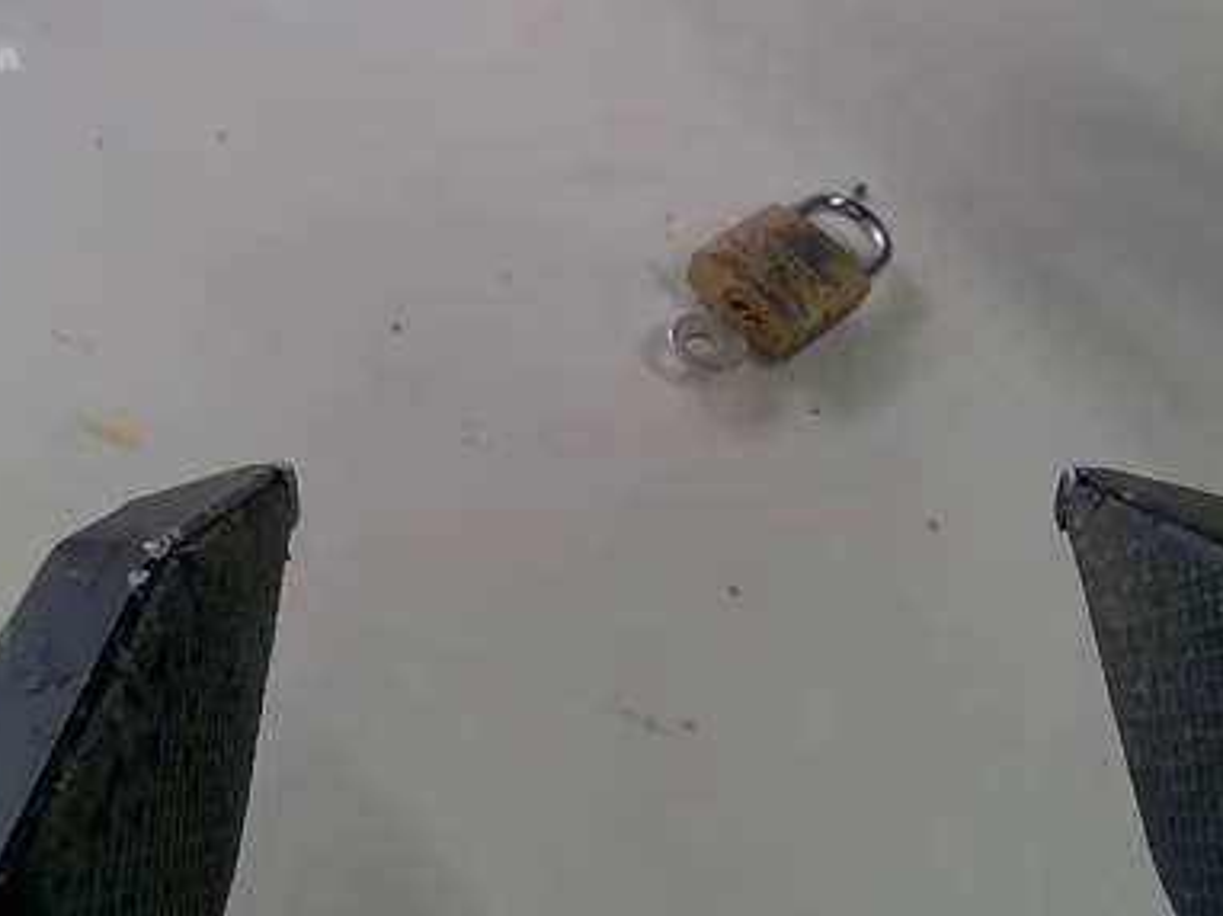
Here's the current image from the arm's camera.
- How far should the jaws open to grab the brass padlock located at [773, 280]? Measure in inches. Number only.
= 0.9
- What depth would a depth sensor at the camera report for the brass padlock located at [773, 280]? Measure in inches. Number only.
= 8.1
